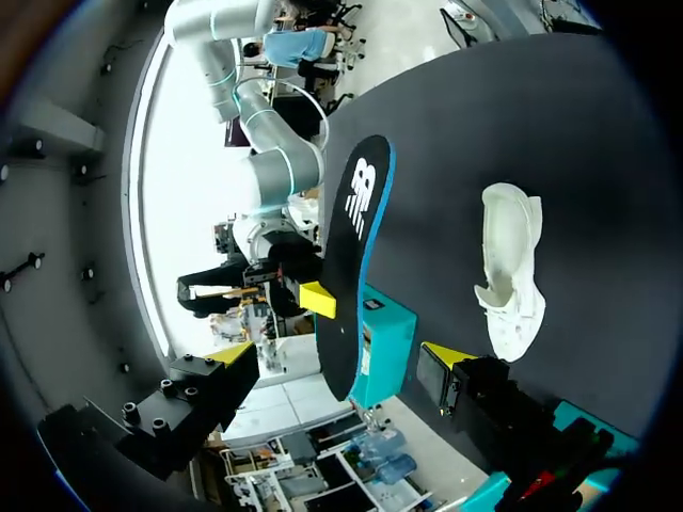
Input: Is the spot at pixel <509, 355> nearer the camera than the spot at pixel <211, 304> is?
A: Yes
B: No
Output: A: Yes
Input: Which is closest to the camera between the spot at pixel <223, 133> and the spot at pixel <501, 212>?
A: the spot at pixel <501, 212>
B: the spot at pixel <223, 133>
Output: A: the spot at pixel <501, 212>
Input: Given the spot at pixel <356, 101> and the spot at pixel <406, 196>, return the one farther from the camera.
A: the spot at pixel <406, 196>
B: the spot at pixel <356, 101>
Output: B: the spot at pixel <356, 101>
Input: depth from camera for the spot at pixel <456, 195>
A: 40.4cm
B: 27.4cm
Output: A: 40.4cm
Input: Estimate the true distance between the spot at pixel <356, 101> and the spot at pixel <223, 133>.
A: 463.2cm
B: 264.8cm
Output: B: 264.8cm
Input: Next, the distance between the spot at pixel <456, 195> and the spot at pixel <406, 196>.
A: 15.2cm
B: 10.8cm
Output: A: 15.2cm
